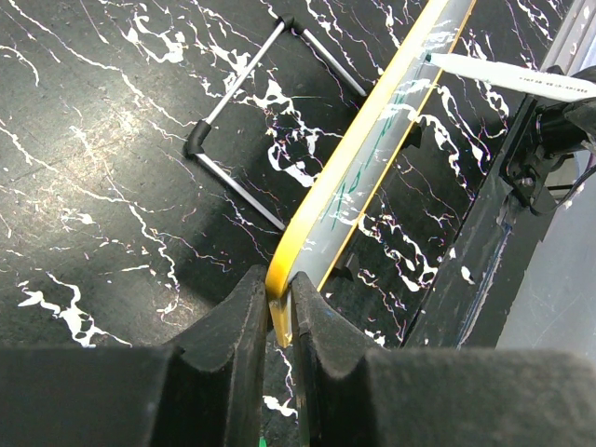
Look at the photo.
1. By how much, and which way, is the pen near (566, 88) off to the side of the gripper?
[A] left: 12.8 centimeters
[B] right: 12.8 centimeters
[B] right: 12.8 centimeters
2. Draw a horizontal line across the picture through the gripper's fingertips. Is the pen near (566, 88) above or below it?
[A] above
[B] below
[A] above
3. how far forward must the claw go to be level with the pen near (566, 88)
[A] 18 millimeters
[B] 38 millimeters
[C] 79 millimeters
[C] 79 millimeters
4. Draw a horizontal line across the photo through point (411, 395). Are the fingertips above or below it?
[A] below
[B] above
[B] above
